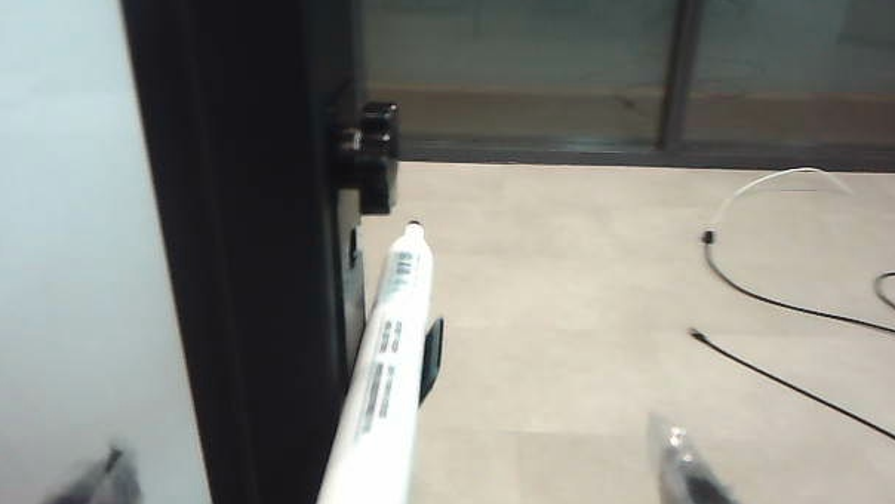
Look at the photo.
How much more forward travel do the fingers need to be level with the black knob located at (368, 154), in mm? Approx. 47 millimetres.
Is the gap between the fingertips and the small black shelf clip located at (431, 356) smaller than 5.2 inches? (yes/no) Yes
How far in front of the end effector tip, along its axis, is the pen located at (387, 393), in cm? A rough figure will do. 3 centimetres ahead.
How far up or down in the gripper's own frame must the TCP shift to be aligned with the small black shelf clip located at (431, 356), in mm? Move the gripper 29 millimetres down.
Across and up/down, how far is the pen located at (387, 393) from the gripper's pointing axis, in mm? Move the gripper 5 millimetres left and 21 millimetres down.
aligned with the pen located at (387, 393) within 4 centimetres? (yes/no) Yes
